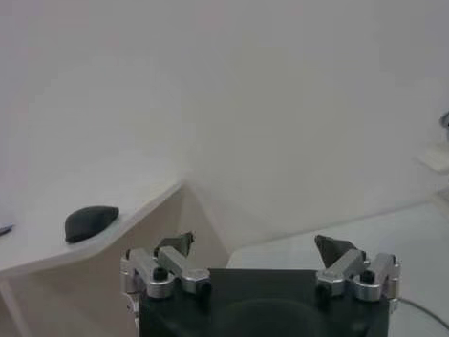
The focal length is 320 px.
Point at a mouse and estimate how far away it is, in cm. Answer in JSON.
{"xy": [87, 221], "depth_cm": 47.5}
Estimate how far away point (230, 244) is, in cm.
76.8
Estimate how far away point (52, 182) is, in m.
0.804
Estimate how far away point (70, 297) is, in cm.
89.0
